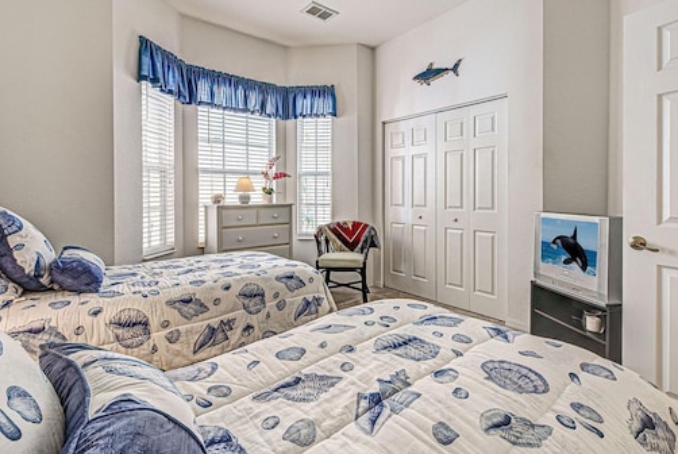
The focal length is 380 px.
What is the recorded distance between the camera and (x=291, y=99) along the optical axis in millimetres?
4529

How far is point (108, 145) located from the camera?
112 inches

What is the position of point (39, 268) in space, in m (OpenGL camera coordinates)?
(-1.43, -0.19, -1.87)

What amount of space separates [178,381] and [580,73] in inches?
129

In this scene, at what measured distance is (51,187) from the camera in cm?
262

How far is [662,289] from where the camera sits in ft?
5.85

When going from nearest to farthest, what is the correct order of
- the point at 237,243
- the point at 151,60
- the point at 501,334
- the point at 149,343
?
the point at 501,334
the point at 149,343
the point at 151,60
the point at 237,243

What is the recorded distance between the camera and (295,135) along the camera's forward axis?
465 centimetres

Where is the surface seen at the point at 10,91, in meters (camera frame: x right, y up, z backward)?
(-2.11, 0.88, -2.45)

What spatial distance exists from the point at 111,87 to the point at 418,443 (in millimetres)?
3108

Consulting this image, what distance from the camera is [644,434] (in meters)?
0.88

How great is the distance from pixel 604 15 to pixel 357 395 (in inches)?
129

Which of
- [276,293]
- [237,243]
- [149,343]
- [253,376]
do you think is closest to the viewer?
[253,376]

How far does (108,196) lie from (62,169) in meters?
0.33

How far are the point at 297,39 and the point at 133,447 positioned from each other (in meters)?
4.54

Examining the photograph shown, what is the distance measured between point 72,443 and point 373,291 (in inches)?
160

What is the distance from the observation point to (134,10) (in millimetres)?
3032

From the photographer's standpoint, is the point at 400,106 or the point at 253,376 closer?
the point at 253,376

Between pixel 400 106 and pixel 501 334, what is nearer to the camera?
pixel 501 334

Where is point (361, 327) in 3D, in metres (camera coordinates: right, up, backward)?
(0.09, -0.37, -1.45)

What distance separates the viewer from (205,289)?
2.16 meters

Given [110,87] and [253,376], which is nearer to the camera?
[253,376]

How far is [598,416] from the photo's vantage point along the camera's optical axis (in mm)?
888
